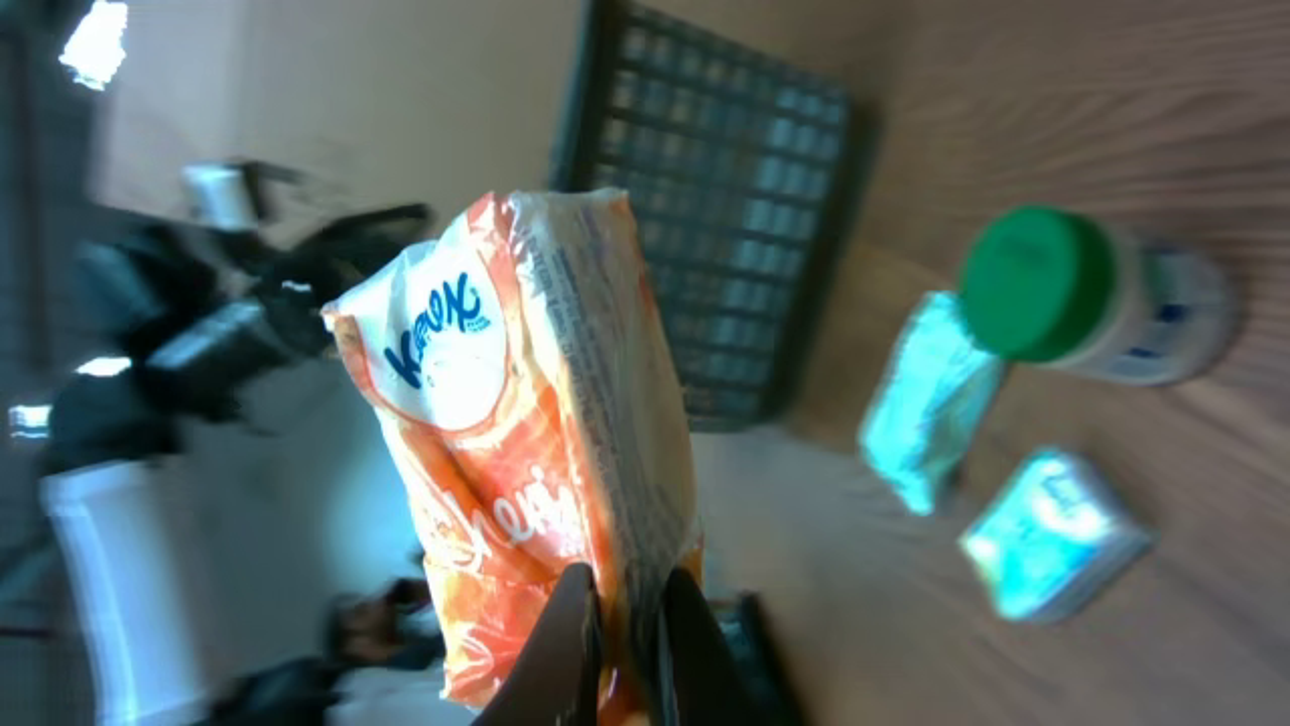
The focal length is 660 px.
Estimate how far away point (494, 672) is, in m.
0.124
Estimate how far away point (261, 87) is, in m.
0.970
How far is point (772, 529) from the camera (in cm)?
66.3
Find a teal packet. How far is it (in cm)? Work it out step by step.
Location: (1055, 537)
Edges: (989, 591), (1106, 486)
Size in pixels = sqrt((1106 - 989)**2 + (591 - 486)**2) = 157 px
Actual size ~ 7.8 cm
Distance from the camera = focal length * actual size / size in pixels = 660 * 7.8 / 157 = 32.8 cm
